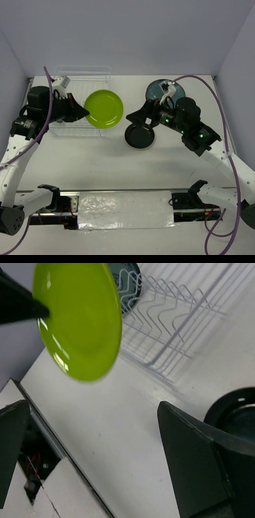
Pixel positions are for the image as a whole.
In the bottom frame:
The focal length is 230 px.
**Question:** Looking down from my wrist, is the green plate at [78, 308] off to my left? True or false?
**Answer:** true

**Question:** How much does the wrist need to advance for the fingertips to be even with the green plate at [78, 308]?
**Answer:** 142mm

